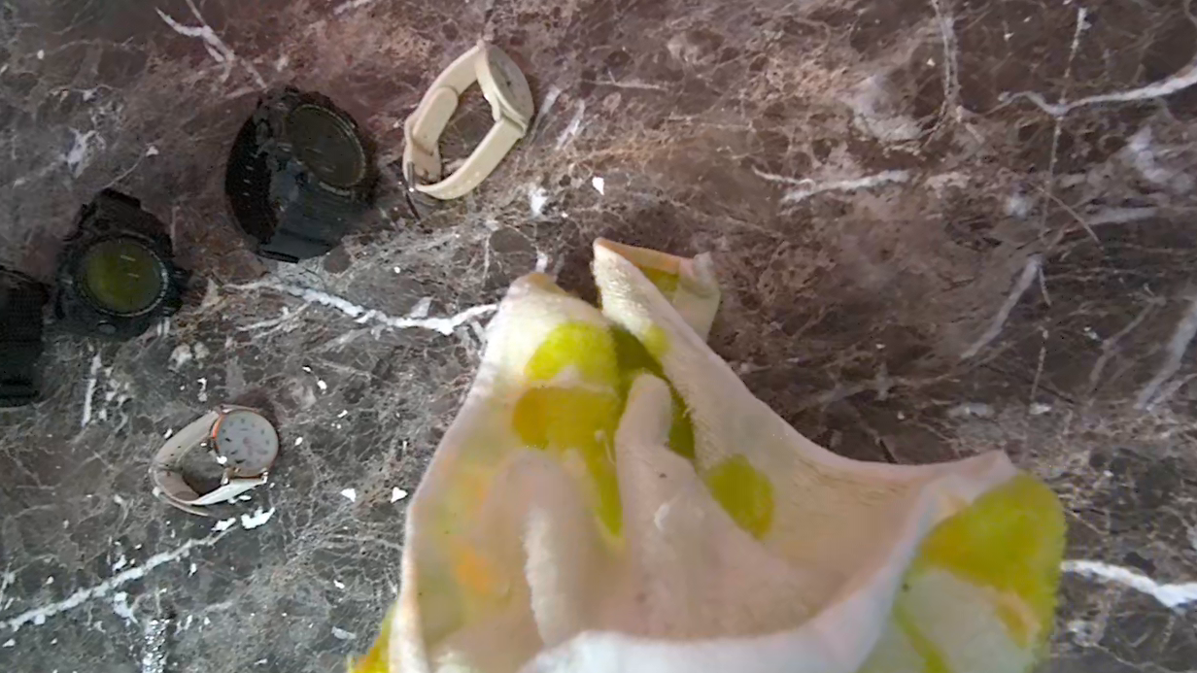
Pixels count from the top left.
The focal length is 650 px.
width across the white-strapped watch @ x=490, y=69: 4.9 cm
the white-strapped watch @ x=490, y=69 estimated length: 7.1 cm
